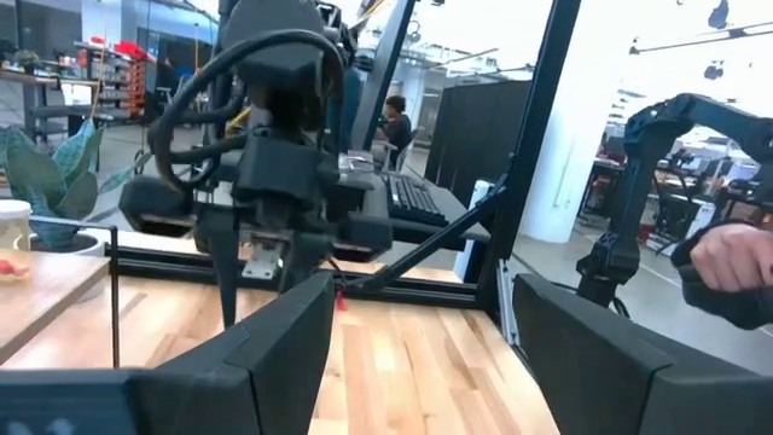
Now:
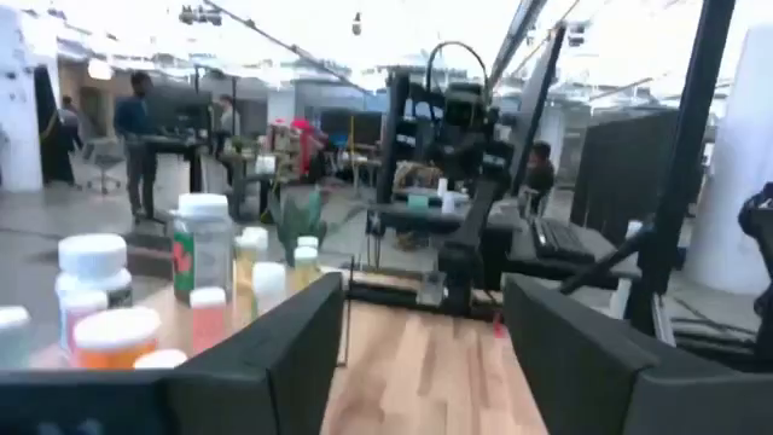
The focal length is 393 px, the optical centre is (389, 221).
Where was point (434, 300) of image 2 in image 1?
[266, 273]
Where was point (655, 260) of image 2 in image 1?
[504, 222]
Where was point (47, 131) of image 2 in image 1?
out of view
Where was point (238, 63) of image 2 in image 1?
out of view
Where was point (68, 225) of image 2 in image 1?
out of view
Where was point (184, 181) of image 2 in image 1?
out of view
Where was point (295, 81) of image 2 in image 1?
out of view
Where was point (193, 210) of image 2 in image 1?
out of view
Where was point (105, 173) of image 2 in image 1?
out of view
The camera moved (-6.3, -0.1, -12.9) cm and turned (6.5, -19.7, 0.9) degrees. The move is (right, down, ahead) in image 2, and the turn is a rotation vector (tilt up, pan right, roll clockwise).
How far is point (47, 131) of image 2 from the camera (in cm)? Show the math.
In image 1: out of view, so can't triangulate
Depth by eye ≈ 465.2 cm
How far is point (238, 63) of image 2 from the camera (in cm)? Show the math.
In image 1: out of view, so can't triangulate
Depth by eye ≈ 476.9 cm
